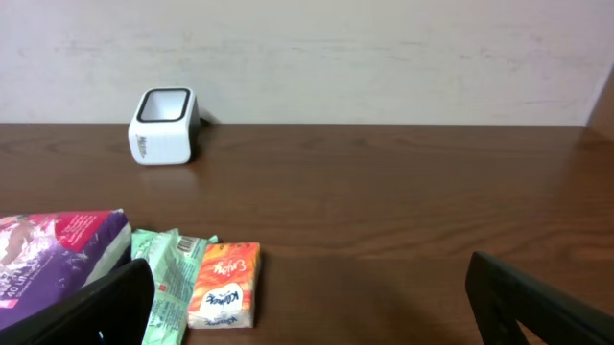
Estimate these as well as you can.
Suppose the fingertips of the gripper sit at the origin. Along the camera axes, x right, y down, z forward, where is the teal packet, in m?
(-0.118, 0.039, 0.186)
